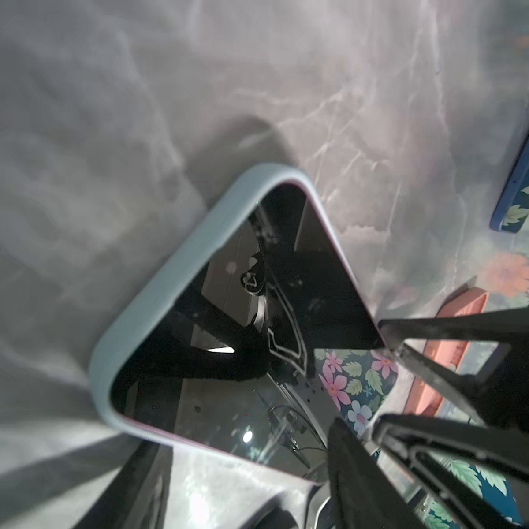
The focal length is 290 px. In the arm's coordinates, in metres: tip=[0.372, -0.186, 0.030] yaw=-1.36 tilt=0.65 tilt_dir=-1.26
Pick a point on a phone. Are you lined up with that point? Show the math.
Phone: at (217, 373)
Spot straight below the gripper: (234, 417)
Gap right in the image ≈ -0.005 m
Gap up in the image ≈ 0.019 m
Image right, in the arm's axes = (cos(yaw), sin(yaw)) = (cos(-1.36), sin(-1.36)) = (0.209, -0.978)
Image up, in the arm's axes = (-sin(yaw), cos(yaw)) = (0.978, 0.209)
Move = gap right × image right + gap up × image up = -0.005 × (0.209, -0.978) + 0.019 × (0.978, 0.209) = (0.018, 0.009) m
Goal = tip + move = (0.372, -0.186) + (0.018, 0.009) = (0.390, -0.177) m
Distance to move = √(0.018² + 0.009²) = 0.02012 m
Lined up (within 0.02 m)? 0.02012 ≥ 0.02, so no
